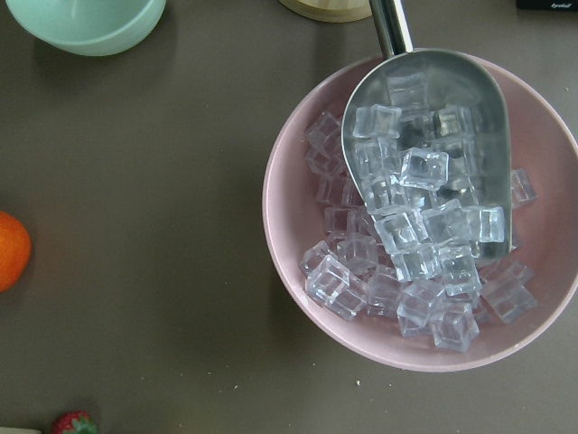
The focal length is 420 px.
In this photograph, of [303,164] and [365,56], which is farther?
[365,56]

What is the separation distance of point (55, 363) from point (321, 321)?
24.6 centimetres

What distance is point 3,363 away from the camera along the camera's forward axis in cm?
35.3

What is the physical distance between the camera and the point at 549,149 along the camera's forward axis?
0.272m

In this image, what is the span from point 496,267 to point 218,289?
0.213 m

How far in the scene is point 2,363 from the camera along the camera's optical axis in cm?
35.2

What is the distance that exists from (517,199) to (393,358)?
146 millimetres

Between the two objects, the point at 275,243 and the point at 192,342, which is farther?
the point at 192,342

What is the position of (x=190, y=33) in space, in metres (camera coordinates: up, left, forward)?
(0.168, 0.093, 0.387)

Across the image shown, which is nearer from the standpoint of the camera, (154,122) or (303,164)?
(303,164)

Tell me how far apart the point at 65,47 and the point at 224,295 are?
0.238 metres

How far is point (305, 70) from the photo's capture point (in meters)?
0.376

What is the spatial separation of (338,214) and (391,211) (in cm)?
6.5

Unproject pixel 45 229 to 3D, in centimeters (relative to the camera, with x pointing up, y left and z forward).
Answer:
(-1.2, 21.5, 36.7)

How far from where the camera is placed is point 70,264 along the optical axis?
36.2 cm

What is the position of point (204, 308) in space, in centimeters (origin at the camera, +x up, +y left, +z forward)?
(-7.8, 7.2, 35.0)

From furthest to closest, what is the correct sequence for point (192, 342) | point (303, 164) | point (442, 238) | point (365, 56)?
point (365, 56) → point (192, 342) → point (303, 164) → point (442, 238)

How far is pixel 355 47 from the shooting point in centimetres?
37.7

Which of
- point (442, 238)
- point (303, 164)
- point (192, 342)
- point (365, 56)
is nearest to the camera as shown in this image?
point (442, 238)

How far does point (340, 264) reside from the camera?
28.5 cm

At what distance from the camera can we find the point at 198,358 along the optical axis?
1.131 ft

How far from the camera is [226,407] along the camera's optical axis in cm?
33.8

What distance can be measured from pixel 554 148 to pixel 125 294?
341 mm
